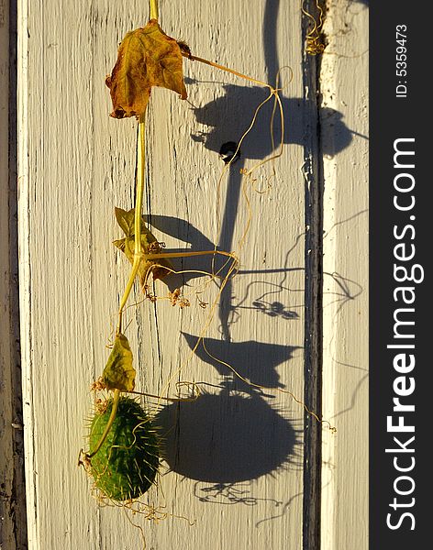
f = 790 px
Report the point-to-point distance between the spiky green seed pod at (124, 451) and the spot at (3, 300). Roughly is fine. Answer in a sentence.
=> The real-world distance between the spiky green seed pod at (124, 451) and the spot at (3, 300) is approximately 107 mm.
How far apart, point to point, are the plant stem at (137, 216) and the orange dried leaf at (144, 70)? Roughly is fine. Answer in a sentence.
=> Measured in 3D, the distance from the plant stem at (137, 216) to the orange dried leaf at (144, 70) is 68 mm.
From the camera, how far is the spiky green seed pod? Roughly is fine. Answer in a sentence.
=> The depth of the spiky green seed pod is 360 mm.
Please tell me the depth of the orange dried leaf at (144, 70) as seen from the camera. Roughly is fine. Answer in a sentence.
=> The camera's distance to the orange dried leaf at (144, 70) comes out to 366 mm.
